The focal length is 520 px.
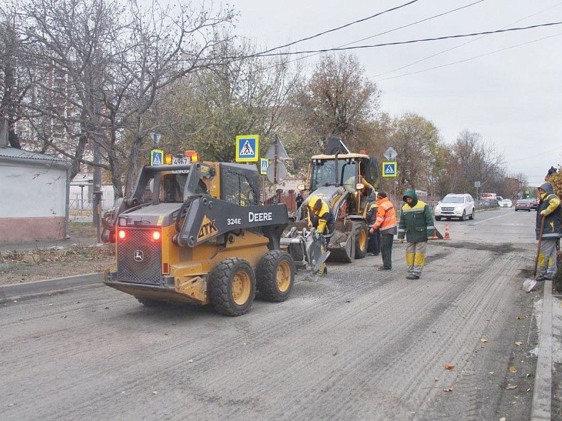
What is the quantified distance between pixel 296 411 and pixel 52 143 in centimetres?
1170

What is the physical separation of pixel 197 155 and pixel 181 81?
1014 centimetres

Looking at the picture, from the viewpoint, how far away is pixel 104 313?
741cm

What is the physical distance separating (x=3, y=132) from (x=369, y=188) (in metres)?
12.0

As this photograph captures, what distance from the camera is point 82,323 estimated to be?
6828mm

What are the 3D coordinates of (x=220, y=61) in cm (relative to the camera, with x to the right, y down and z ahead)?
(-172, -428, 1491)

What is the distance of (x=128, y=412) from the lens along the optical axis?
4.11m

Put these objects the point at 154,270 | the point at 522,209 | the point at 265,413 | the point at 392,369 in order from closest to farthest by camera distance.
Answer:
the point at 265,413, the point at 392,369, the point at 154,270, the point at 522,209

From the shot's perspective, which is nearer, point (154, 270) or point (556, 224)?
point (154, 270)

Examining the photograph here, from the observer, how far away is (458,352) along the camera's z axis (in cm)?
578

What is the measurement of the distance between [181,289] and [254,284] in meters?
1.42

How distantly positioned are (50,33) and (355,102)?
25.5m

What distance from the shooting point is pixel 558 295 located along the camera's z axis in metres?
8.23

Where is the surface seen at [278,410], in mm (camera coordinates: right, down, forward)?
(-17, 1612, 4204)

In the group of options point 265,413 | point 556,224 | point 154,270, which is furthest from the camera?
point 556,224

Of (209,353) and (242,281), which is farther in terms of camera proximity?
(242,281)

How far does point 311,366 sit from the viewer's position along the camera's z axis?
17.2 feet

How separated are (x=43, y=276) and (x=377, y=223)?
278 inches

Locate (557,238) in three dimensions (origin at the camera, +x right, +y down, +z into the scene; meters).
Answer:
(4.92, 0.49, 9.41)

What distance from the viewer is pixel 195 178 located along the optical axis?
699 centimetres

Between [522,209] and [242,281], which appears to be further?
[522,209]

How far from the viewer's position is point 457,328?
22.4ft

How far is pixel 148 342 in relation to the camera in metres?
6.03
